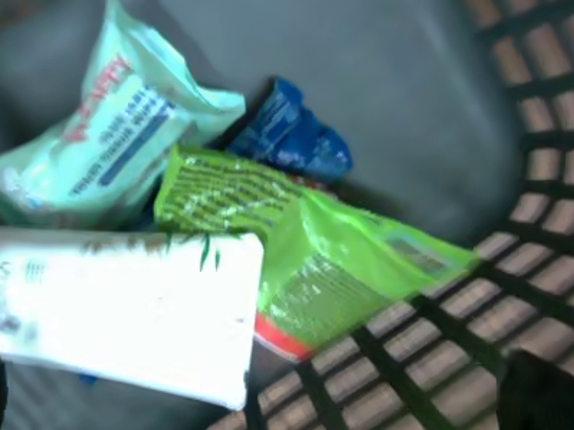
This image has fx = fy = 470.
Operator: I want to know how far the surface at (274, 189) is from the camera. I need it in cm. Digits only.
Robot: 19.9
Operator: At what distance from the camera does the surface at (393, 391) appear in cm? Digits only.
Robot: 22.6
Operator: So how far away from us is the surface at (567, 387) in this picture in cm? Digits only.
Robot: 7.8
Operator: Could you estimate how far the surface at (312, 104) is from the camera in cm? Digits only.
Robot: 26.3
